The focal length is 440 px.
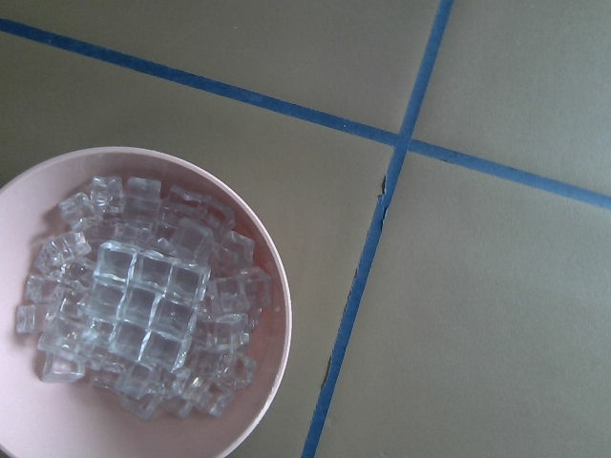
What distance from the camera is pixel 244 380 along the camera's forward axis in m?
0.298

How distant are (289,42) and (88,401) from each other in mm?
303

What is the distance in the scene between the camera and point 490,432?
350mm

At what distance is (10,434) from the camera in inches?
10.38

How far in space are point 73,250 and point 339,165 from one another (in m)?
0.199

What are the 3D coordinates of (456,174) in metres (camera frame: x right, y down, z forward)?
(0.117, -0.042, 0.346)

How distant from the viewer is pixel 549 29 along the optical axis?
0.343 m

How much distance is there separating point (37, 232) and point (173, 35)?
0.178 meters

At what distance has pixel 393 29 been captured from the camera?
13.51 inches

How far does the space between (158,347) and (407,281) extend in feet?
0.624

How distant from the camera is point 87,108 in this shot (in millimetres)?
345

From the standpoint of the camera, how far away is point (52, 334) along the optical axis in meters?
0.300

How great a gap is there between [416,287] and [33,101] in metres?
0.334

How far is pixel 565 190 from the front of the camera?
34.6cm

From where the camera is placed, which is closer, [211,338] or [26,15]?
[211,338]

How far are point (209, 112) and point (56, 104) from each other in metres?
0.120

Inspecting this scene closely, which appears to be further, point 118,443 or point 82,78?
point 82,78

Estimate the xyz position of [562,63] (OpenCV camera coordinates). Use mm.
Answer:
(200, -128, 343)

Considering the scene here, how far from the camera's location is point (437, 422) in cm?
35.0

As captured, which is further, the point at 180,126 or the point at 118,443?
the point at 180,126

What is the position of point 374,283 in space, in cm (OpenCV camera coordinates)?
(5.4, 4.4, 34.8)
